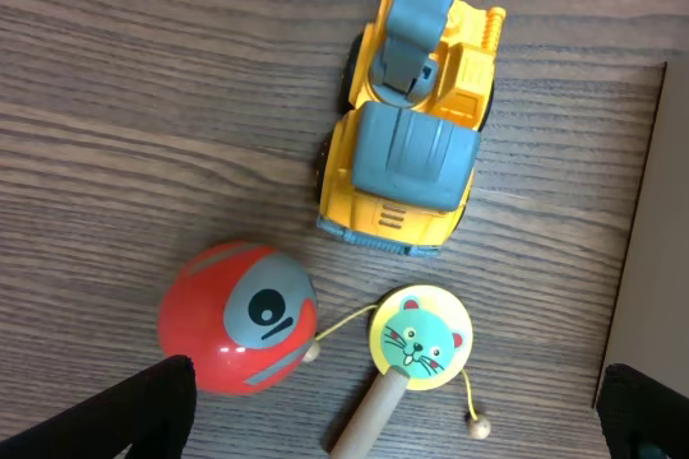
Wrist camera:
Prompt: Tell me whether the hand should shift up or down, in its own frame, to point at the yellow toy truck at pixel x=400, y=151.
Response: Up.

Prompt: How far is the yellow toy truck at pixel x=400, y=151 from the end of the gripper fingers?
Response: 7.1cm.

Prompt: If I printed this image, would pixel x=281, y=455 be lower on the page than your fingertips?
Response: Yes.

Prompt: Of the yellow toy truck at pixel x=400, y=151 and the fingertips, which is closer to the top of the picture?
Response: The yellow toy truck at pixel x=400, y=151.

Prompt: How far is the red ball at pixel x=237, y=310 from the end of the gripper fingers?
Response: 7.0cm.

